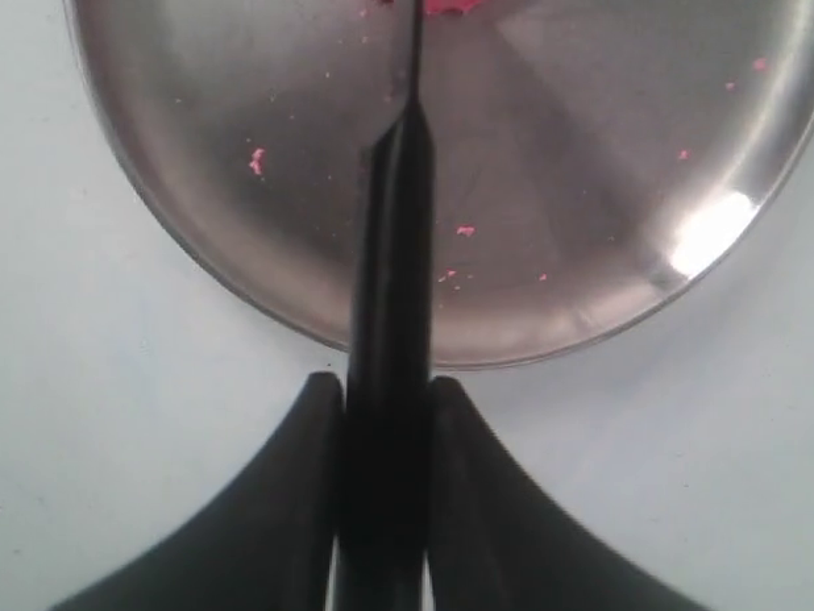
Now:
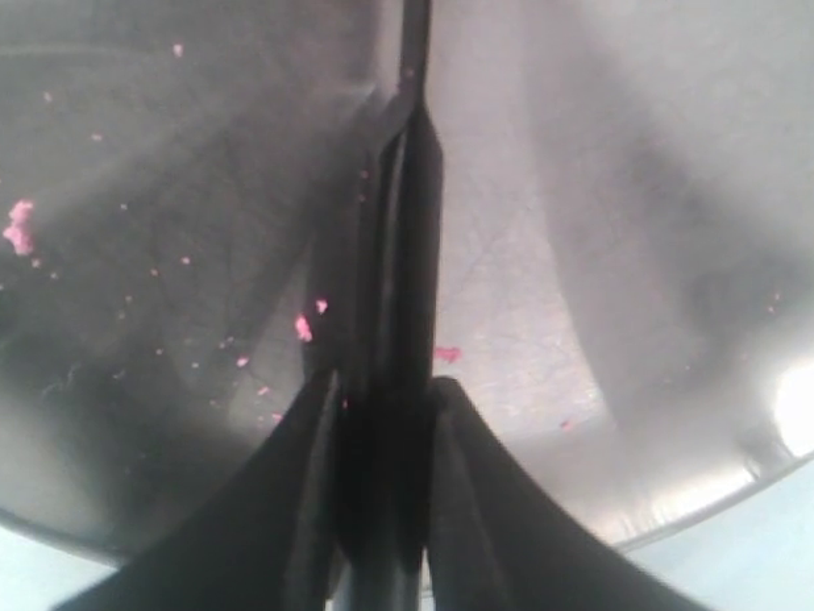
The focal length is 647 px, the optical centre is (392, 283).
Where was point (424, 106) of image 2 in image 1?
[427, 121]
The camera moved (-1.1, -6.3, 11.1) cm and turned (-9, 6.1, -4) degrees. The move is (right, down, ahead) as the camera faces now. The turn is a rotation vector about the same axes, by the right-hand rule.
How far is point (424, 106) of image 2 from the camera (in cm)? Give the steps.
In image 1: (427, 121)
Lens distortion: small
With the camera's turn undone = (427, 121) rotated by (9, -6.1, 4) degrees = (373, 8)
Shift in y = 8 - 106 = -98 px
Pixels from centre = 8 - 283 = -275 px
Depth = (focal length * move down - pixels from centre * move ahead) / shift = (647 * (-6.3) - (-275) * 11.1) / (-98) = (-4076.1 - (-3052.5)) / (-98) = -1023.6 / (-98) = 10.4 cm
